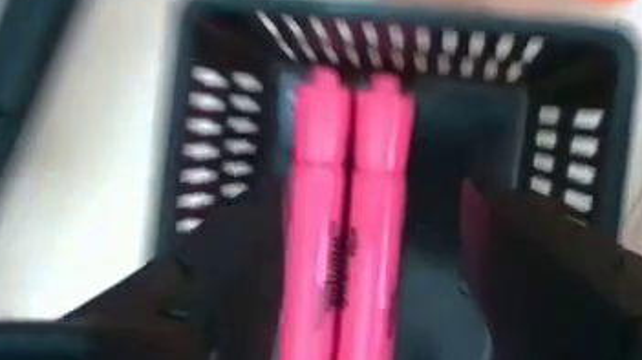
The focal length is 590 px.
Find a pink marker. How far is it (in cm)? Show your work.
Location: (385, 106)
Edges: (352, 249), (399, 253)
Size in the image = √((399 − 352)² + (253 − 249)²) = 47 px
Physical size ≈ 1.4 cm
Distance from the camera = focal length × physical size / size in the image = 590 × 1.4 / 47 = 17.6 cm
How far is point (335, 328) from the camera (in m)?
0.18
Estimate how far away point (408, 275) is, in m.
0.19
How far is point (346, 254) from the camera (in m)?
0.18
